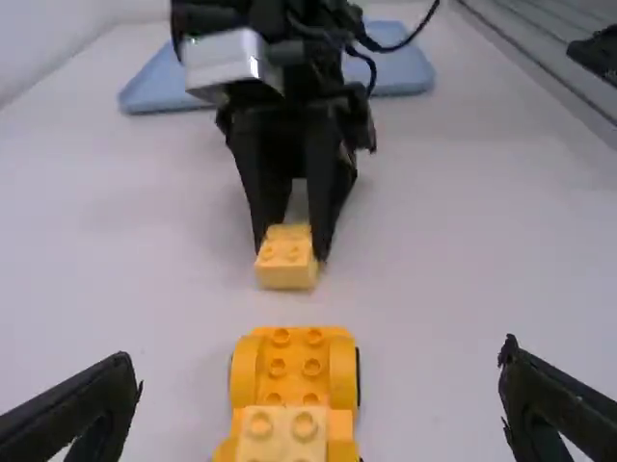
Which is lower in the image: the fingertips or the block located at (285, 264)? The fingertips
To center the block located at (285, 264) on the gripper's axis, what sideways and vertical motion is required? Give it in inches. 0.7 inches left, 1.6 inches down
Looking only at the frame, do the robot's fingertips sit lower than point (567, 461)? No
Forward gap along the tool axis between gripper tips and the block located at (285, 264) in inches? Approximately 4.7 inches
